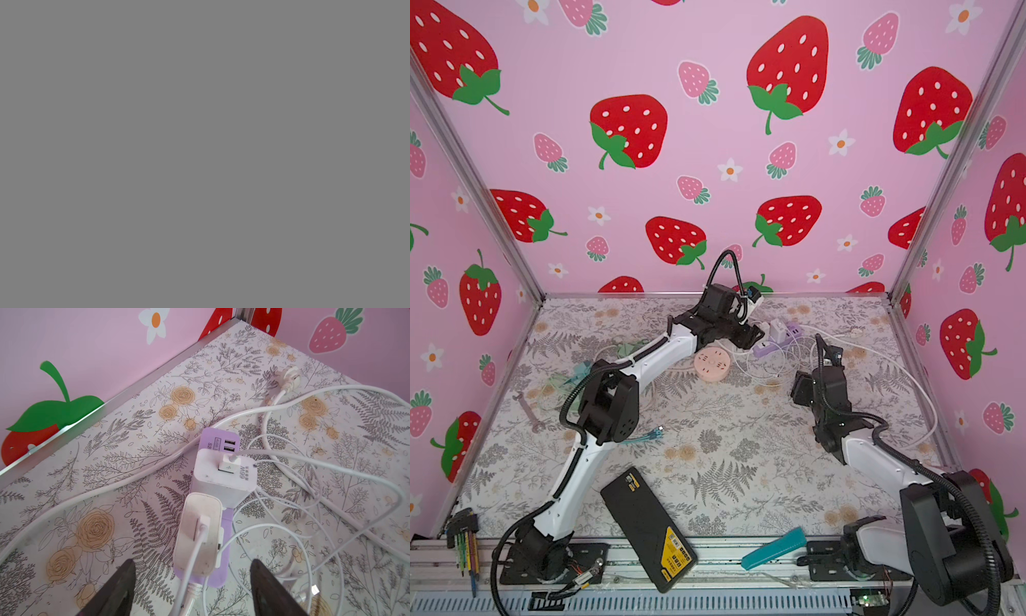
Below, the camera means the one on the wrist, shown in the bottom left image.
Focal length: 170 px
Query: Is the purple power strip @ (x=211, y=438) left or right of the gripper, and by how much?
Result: right by 2.0 cm
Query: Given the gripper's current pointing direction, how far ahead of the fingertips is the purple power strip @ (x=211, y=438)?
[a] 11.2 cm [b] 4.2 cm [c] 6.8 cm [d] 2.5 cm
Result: [a] 11.2 cm
